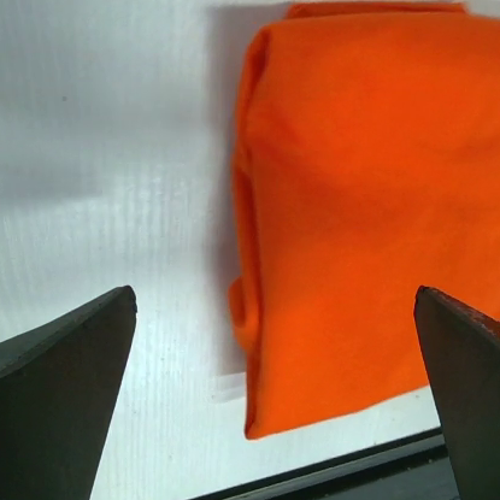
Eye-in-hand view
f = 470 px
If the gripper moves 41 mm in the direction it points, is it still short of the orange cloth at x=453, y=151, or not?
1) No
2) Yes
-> 2) Yes
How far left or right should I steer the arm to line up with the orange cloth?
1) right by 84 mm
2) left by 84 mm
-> 1) right by 84 mm
